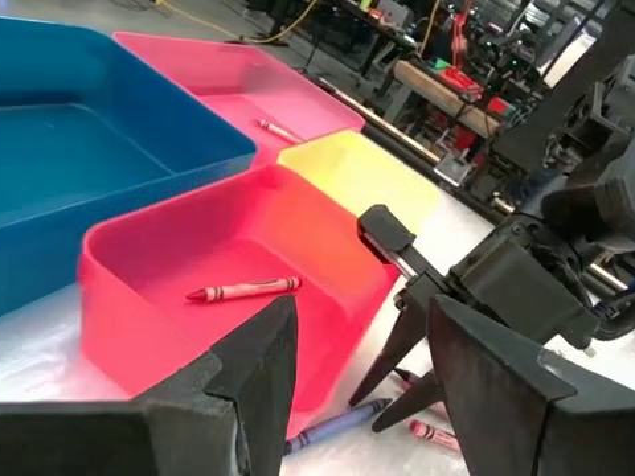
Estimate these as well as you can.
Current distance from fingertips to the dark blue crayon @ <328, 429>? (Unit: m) ~0.165 meters.
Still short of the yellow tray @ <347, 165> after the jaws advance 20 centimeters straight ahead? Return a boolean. True
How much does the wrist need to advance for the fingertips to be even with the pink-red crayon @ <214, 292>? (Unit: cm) ~16.0 centimeters.
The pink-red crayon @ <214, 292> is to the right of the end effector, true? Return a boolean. False
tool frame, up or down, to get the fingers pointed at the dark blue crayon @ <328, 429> Down.
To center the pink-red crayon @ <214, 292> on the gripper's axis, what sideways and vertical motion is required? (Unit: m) 0.082 meters left, 0.073 meters down.
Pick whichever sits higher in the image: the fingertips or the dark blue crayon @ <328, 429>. The fingertips.
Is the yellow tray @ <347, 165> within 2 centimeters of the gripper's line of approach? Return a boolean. False
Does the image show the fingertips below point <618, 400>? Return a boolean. False.
